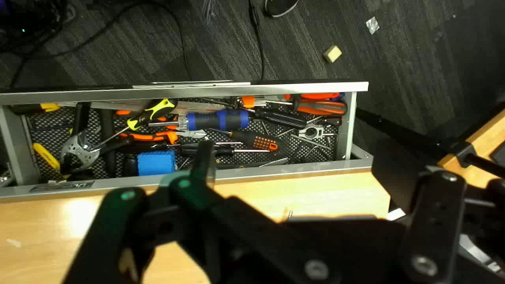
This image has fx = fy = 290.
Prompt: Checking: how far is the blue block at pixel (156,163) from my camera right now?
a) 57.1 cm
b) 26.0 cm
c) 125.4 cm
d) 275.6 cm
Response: a)

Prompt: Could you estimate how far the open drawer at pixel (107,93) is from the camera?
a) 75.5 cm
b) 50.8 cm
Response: b)

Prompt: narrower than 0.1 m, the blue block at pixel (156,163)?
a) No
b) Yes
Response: b)

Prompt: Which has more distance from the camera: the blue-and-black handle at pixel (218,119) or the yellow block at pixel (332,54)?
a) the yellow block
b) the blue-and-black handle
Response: a)

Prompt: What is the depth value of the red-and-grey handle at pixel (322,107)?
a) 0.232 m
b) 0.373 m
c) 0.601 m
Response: c)

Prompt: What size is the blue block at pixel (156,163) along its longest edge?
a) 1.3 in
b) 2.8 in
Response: b)

